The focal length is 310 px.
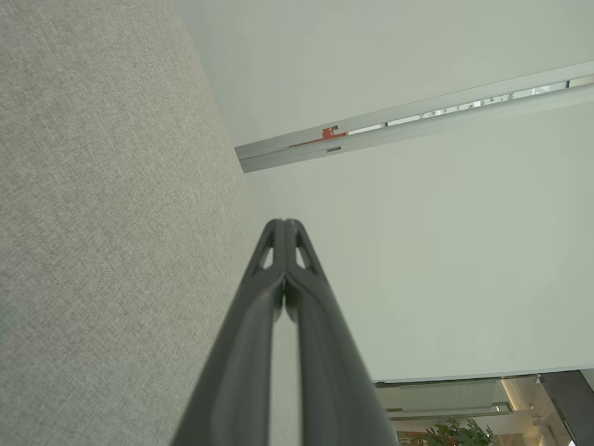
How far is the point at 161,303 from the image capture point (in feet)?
0.713

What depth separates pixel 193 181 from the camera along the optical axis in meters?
0.281

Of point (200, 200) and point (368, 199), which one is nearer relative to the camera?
point (200, 200)

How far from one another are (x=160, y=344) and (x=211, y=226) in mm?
124

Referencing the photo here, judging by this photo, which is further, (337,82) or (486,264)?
(486,264)

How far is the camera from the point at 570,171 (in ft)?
2.346

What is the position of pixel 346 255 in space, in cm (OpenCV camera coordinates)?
(14.0, 9.3, 88.9)

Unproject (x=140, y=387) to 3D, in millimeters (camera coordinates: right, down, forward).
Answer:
(-99, 105, 189)

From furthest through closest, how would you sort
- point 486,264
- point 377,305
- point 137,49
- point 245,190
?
1. point 377,305
2. point 486,264
3. point 245,190
4. point 137,49

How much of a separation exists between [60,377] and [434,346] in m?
1.143

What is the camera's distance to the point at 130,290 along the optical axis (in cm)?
19.2

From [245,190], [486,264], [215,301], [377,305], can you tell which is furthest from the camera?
[377,305]

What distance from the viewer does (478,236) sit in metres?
0.826

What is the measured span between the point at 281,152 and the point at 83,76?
582mm

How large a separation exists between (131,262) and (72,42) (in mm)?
144

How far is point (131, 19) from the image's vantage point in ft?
0.764

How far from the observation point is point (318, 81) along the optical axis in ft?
2.145

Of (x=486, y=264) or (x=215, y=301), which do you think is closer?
(x=215, y=301)

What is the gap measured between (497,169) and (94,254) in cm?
81.4

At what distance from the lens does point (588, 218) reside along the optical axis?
774 mm

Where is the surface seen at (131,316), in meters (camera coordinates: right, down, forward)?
(-0.105, 0.060, 0.189)

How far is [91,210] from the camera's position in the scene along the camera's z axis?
0.171 m
